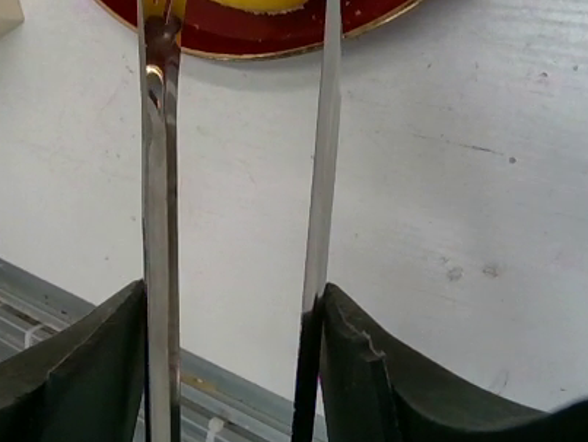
Q1. Which is farther out, the point at 64,282 or the point at 358,295?
A1. the point at 64,282

Q2. what depth is the point at 43,270 at
A2. roughly 39.4 cm

Q3. What's the z-distance of the point at 193,305 from the camera?
A3. roughly 33.4 cm

Q4. Report the depth difference of the point at 359,299 with respect to the point at 377,6.
A4. roughly 3.8 cm

